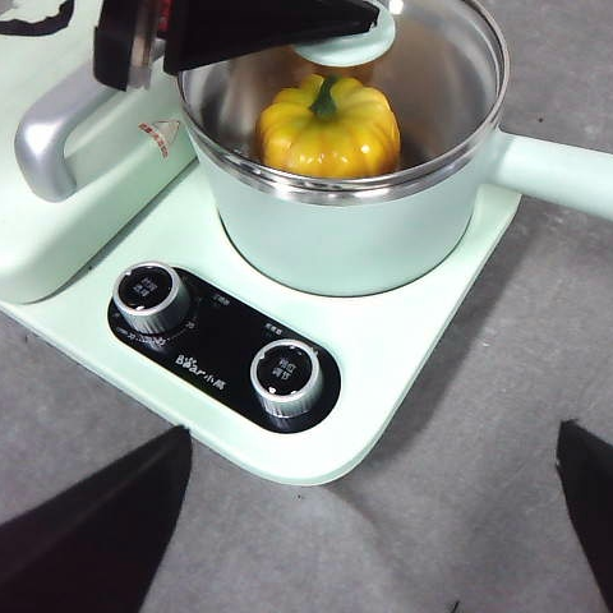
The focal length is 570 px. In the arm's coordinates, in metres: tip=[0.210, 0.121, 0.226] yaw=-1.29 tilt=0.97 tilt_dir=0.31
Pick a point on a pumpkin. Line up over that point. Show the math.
Pumpkin: at (327, 125)
Spot straight below the gripper: (389, 590)
Offset right in the image ≈ -0.029 m
Offset up in the image ≈ 0.209 m
Image right, in the arm's axes = (cos(yaw), sin(yaw)) = (cos(-1.29), sin(-1.29)) = (0.277, -0.961)
Image up, in the arm's axes = (-sin(yaw), cos(yaw)) = (0.961, 0.277)
Move = offset right * image right + offset up * image up = -0.029 * (0.277, -0.961) + 0.209 * (0.961, 0.277) = (0.193, 0.086) m
New position = tip + move = (0.210, 0.121) + (0.193, 0.086) = (0.403, 0.207) m
Distance to move = sqrt(0.193^2 + 0.086^2) = 0.211 m
Lined up before the move (within 0.02 m)? 0.211 >= 0.02, so no
